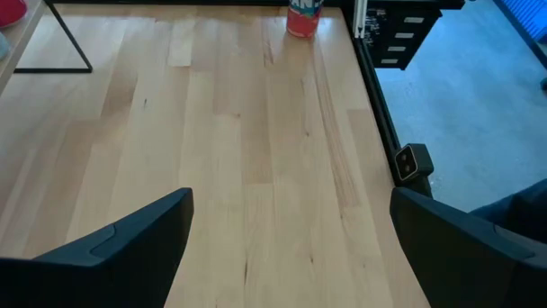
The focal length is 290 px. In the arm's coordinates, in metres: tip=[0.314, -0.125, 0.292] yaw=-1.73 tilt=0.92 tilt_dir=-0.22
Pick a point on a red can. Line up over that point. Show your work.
Red can: pixel (0, 2)
Going straight down, the gripper lands at: (252, 294)
Gap right in the picture ≈ -0.315 m
Gap up in the picture ≈ 0.292 m
Picture right, in the arm's axes = (cos(yaw), sin(yaw)) = (cos(-1.73), sin(-1.73)) = (-0.159, -0.987)
Picture up, in the arm's axes = (-sin(yaw), cos(yaw)) = (0.987, -0.159)
Move = gap right × picture right + gap up × picture up = -0.315 × (-0.159, -0.987) + 0.292 × (0.987, -0.159) = (0.338, 0.264) m
Goal = tip + move = (0.314, -0.125) + (0.338, 0.264) = (0.652, 0.139) m
Length of the move = √(0.338² + 0.264²) = 0.429 m
Lined up before the move (within 0.02 m)? 0.429 ≥ 0.02, so no
